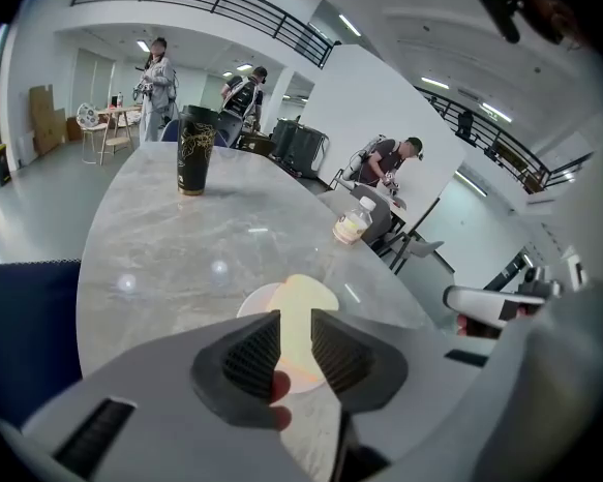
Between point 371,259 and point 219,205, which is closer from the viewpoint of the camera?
point 219,205

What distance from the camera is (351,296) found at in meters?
0.301

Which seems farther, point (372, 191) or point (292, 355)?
point (372, 191)

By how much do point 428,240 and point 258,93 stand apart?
503.7 centimetres

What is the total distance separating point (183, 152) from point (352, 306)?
444 mm

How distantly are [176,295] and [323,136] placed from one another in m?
3.373

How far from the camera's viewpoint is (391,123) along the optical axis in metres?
2.103

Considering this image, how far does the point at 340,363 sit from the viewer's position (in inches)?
3.12

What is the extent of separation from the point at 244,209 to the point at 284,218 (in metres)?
0.106

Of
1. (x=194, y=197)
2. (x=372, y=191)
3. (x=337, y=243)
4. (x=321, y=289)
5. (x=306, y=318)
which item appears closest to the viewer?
(x=306, y=318)

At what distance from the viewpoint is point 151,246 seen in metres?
0.181

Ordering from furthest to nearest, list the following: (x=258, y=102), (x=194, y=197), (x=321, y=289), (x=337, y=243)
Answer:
(x=258, y=102) > (x=337, y=243) > (x=194, y=197) > (x=321, y=289)

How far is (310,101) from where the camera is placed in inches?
120.84

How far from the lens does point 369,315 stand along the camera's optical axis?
283 mm

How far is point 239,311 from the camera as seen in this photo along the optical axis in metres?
0.181

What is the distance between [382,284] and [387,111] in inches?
126.27

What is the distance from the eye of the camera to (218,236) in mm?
262

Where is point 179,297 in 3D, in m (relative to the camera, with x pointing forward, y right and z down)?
(0.160, -0.152, 0.073)

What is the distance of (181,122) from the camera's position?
0.652 feet

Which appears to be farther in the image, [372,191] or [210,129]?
[372,191]

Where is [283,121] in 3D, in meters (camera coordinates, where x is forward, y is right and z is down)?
(2.926, -0.366, -2.647)

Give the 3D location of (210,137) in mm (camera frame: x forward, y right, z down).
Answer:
(241, -176, -202)

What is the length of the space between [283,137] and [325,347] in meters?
3.708
